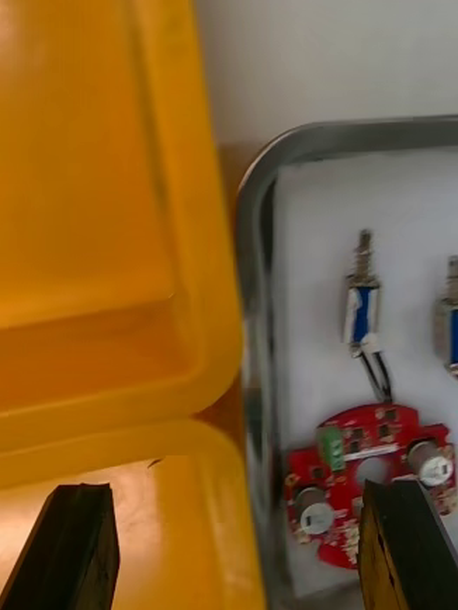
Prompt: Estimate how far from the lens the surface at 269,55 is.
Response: Looks like 22.2 centimeters.

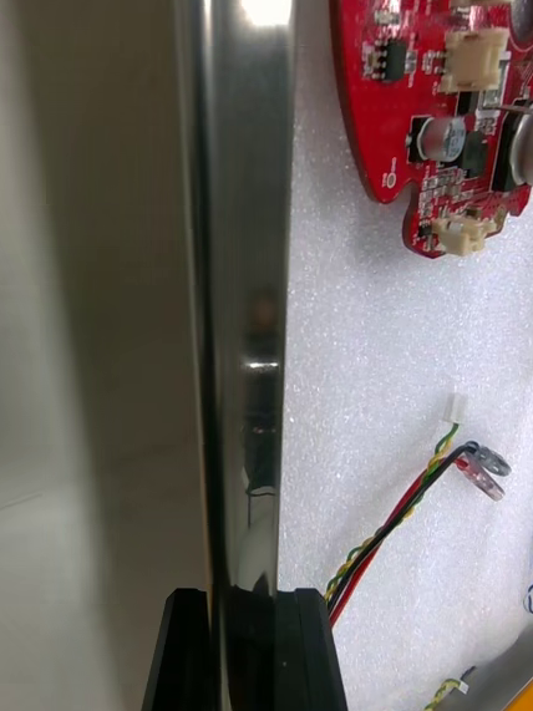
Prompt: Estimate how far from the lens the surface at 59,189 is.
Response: Looks like 8.4 centimeters.

